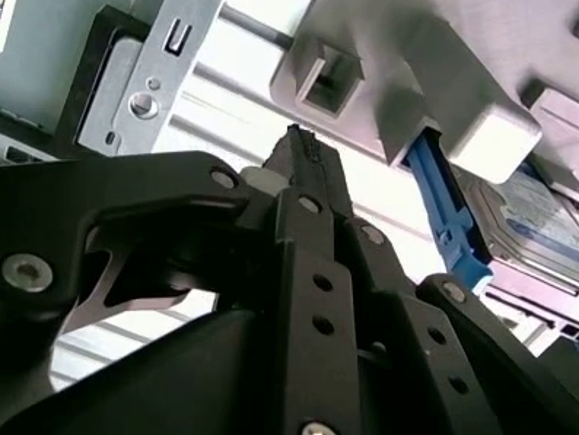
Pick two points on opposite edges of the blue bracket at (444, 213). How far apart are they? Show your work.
Actual span ≈ 2.0 cm
Edge pixels: (429, 219), (466, 206)
Span in the image = √((466 - 429)² + (219 - 206)²) = 39 px
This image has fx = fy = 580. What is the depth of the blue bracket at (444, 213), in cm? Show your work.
Depth = focal length × actual span / span in the image = 580 × 2.0 / 39 = 29.7 cm
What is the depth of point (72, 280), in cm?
7.6
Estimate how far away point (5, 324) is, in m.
0.069
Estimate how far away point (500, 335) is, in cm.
10.9
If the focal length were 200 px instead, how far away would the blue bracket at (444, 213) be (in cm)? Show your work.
Depth = focal length × actual span / span in the image = 200 × 2.0 / 39 = 10.3 cm
